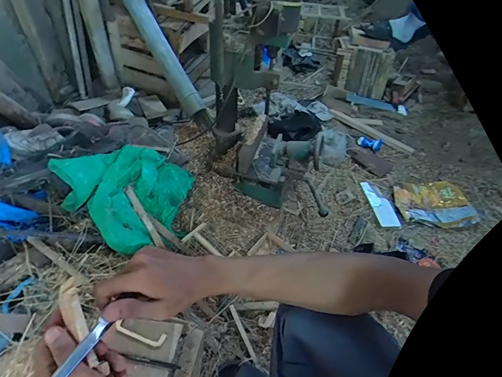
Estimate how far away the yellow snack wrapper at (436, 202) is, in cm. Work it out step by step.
Opposite edges: (394, 205), (471, 205)
True size ≈ 29.0 cm
Apparent size = 471 - 394 = 77 px
Focal length ≈ 330 px
Distance from the camera = focal length · true size / apparent size = 330 · 29.0 / 77 = 124.3 cm
